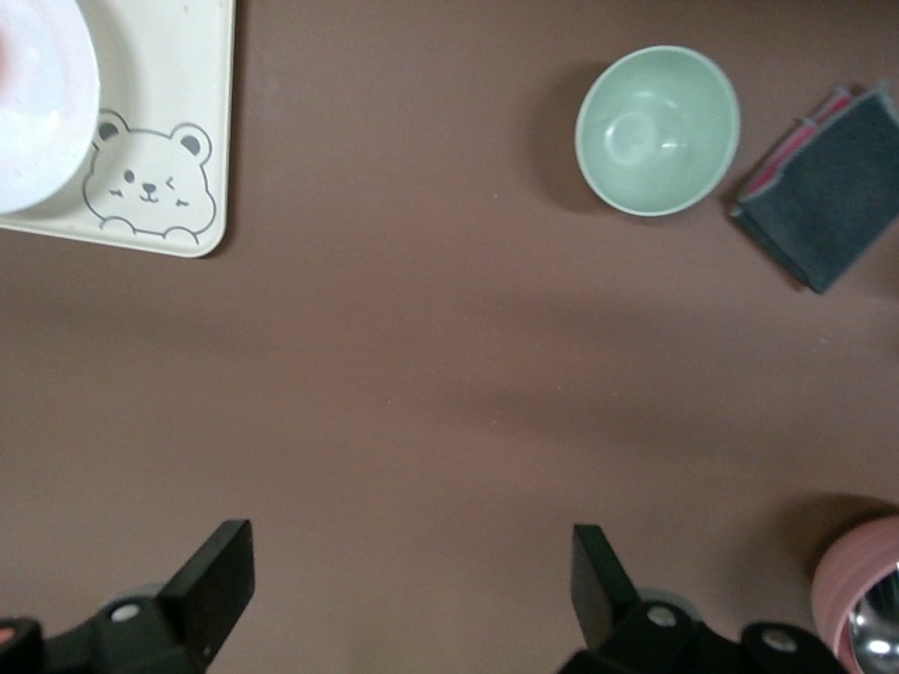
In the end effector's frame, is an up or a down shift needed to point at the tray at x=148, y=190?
up
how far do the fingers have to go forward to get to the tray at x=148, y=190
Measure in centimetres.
32.3
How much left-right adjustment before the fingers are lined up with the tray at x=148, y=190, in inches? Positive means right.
-9.8
